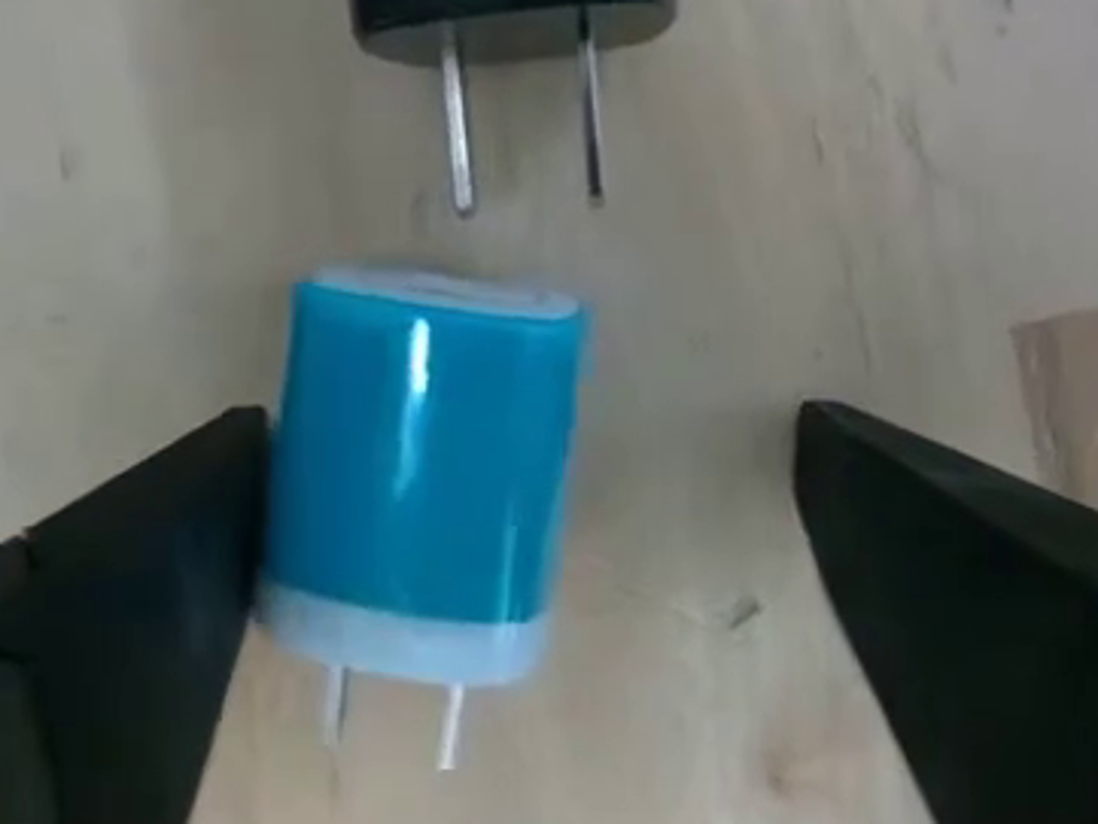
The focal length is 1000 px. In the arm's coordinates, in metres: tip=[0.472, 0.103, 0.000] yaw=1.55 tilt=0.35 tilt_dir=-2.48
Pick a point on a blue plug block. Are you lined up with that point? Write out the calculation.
Blue plug block: pixel (418, 463)
Where the gripper would land: (555, 455)
Error right in the picture ≈ -0.008 m
Error up in the picture ≈ 0.006 m
Picture right, in the arm's axes = (cos(yaw), sin(yaw)) = (cos(1.55), sin(1.55)) = (0.021, 1.000)
Picture up, in the arm's axes = (-sin(yaw), cos(yaw)) = (-1.000, 0.021)
Move = error right × picture right + error up × picture up = -0.008 × (0.021, 1.000) + 0.006 × (-1.000, 0.021) = (-0.006, -0.008) m
Goal = tip + move = (0.472, 0.103) + (-0.006, -0.008) = (0.466, 0.095) m
Length of the move = √((-0.006)² + (-0.008)²) = 0.010 m
Lined up (within 0.02 m)? 0.010 < 0.02, so yes
